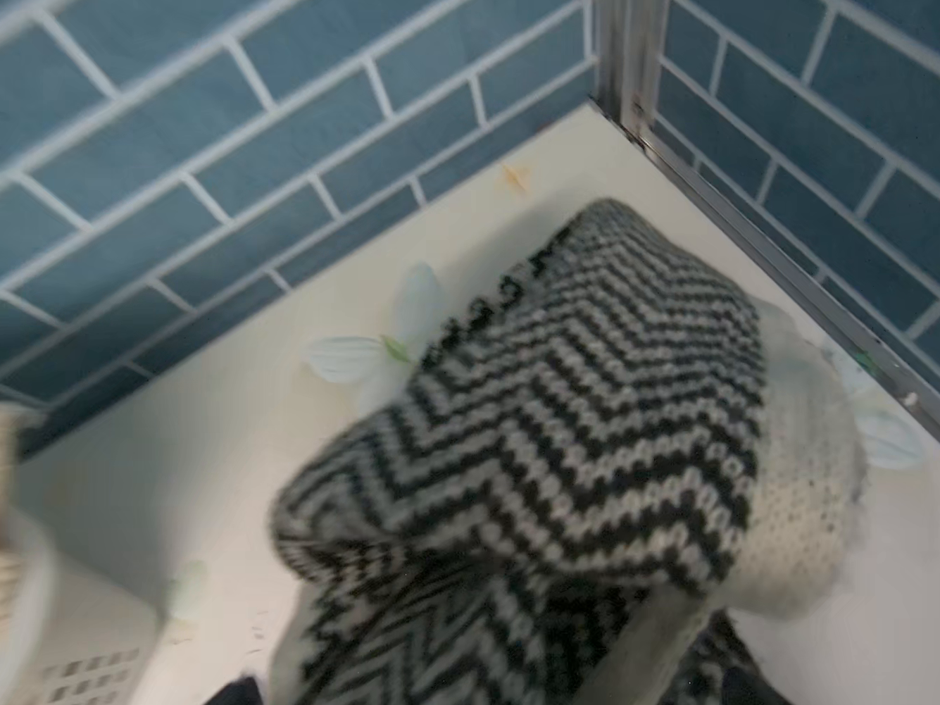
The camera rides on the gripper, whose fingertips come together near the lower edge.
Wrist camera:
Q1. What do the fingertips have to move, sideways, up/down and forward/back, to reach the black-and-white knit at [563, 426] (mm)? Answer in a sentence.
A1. Head 19 mm right, 40 mm up and 32 mm forward.

